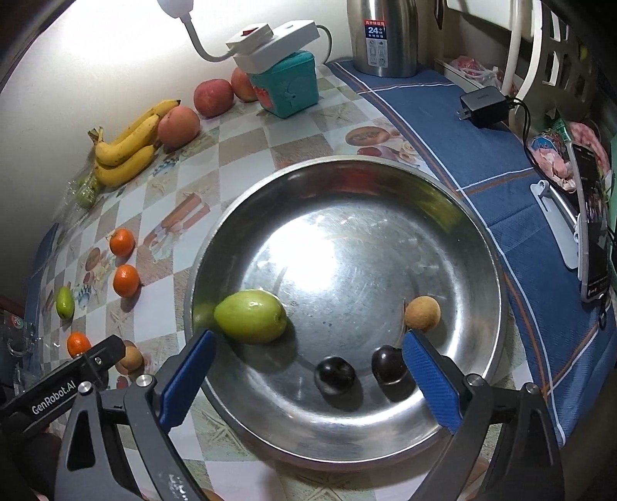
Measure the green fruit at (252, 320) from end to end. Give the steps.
Actual size ≈ 3.9 cm
Opposite edges: (238, 292), (264, 342)
Size in pixels = √((264 - 238)² + (342 - 292)²) = 56 px
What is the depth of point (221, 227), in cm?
18.5
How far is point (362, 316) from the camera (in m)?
0.168
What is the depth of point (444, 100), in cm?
25.8
